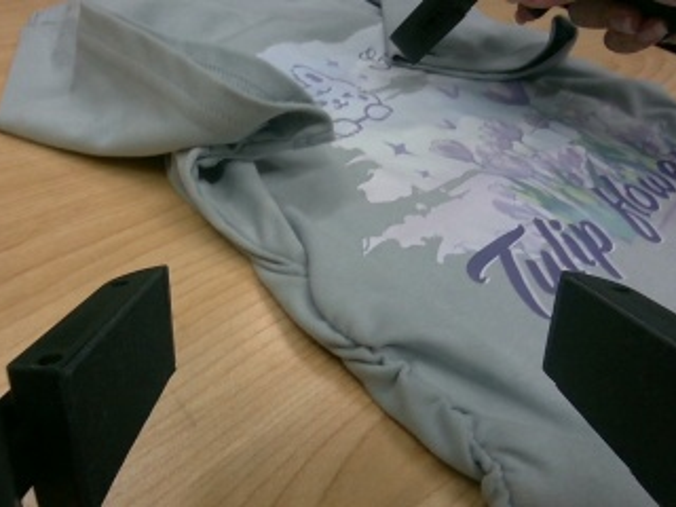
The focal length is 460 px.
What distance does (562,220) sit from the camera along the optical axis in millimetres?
214

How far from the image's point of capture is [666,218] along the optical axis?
232mm

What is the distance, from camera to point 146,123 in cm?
17.3

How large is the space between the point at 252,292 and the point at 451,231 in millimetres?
89

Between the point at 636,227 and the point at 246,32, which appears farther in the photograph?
the point at 246,32

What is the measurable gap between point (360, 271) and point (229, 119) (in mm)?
71

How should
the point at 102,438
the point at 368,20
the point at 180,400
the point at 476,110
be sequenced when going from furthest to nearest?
the point at 368,20 → the point at 476,110 → the point at 180,400 → the point at 102,438

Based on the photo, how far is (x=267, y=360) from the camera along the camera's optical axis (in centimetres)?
13.7

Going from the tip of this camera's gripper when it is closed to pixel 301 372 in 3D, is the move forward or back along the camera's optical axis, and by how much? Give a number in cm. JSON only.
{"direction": "forward", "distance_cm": 2.3}

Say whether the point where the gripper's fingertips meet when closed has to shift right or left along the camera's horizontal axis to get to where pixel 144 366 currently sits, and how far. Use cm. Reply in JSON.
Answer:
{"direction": "left", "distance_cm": 3.8}

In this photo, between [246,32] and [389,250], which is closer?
[389,250]

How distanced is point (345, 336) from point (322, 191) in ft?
0.263

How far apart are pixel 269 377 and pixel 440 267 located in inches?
3.17

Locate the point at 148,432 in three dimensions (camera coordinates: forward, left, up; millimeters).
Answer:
(115, 49, -46)

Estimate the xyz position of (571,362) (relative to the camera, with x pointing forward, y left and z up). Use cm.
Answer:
(9.3, -4.6, -2.2)

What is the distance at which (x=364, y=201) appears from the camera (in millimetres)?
198

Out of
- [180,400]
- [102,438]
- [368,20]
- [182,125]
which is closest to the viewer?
[102,438]

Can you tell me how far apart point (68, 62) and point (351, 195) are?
6.69 inches

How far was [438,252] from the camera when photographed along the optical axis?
0.604ft

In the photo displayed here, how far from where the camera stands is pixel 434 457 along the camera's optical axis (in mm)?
127

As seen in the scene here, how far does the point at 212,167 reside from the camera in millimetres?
178

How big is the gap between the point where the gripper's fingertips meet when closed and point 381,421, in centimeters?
4.5

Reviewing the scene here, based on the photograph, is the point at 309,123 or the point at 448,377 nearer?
the point at 448,377

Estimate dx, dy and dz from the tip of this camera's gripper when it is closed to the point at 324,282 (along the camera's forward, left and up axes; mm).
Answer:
(39, 9, -3)

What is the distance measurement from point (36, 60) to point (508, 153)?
254 mm

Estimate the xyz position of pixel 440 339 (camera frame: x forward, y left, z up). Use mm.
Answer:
(141, -31, -26)

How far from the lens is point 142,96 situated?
0.176 m
